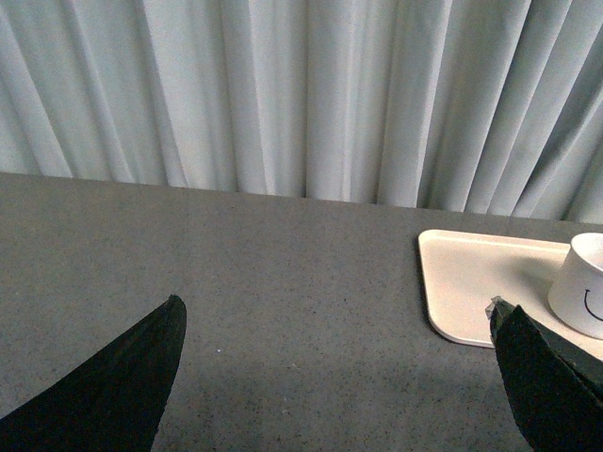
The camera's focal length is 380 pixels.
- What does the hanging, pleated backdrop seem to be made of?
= It seems to be made of fabric.
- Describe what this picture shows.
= A dark, speckled tabletop with a pale tray and a white cup at its right side, a light grey curtain behind it, and two black gripper fingers in the foreground.
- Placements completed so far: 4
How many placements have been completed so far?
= 4 placements
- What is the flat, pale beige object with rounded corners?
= It looks like a shallow tray.
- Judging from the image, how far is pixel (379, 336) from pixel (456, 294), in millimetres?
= 134
